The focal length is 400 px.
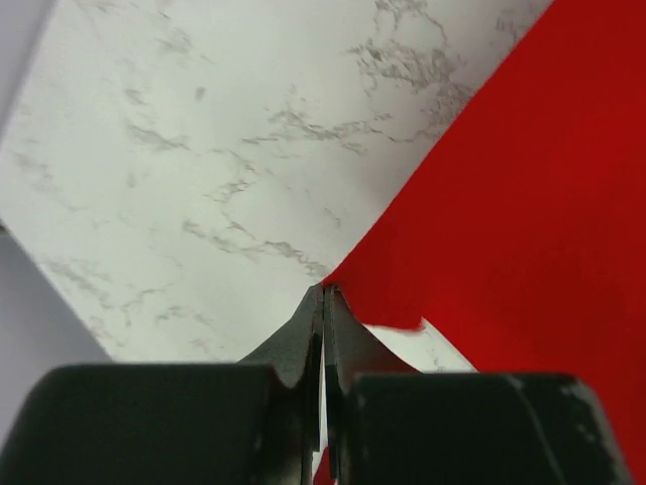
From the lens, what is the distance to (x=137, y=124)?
1.138 feet

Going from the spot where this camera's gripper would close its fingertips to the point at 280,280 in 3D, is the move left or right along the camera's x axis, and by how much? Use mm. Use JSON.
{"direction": "left", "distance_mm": 38}

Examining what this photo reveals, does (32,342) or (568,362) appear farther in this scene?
(32,342)

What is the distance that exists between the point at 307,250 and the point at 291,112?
0.104m

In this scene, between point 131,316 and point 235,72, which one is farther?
point 131,316

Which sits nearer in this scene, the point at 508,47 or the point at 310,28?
the point at 508,47

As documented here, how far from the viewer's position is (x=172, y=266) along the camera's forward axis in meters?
0.366

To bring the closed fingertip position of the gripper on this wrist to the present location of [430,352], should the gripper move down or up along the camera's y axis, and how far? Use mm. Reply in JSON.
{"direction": "down", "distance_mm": 60}

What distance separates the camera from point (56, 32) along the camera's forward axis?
360 millimetres

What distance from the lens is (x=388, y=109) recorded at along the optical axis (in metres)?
0.265

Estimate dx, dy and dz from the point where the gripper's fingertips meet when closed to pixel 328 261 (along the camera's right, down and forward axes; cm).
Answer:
(0.1, -0.6, 15.6)

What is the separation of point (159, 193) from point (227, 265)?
9.1 centimetres

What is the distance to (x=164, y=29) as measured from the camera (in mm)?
317

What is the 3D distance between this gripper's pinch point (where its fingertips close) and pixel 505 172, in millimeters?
117

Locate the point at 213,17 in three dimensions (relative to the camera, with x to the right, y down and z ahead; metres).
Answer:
(-0.088, -0.173, 0.299)

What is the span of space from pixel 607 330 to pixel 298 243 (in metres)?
0.207

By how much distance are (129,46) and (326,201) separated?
0.718 feet

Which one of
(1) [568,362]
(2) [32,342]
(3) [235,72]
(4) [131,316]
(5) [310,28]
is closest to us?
(1) [568,362]

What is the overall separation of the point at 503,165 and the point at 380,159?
94mm

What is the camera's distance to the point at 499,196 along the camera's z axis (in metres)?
0.201

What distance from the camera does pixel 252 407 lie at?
33 millimetres

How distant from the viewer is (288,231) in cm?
31.4

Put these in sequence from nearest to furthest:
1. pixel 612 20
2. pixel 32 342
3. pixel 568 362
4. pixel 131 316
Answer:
1. pixel 612 20
2. pixel 568 362
3. pixel 131 316
4. pixel 32 342

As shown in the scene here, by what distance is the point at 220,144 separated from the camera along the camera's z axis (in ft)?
1.049

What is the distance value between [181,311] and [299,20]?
269mm

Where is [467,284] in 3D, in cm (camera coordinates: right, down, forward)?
(7.7, 2.2, 21.8)

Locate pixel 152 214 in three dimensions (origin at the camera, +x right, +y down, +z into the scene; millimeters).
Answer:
(-161, -27, 361)
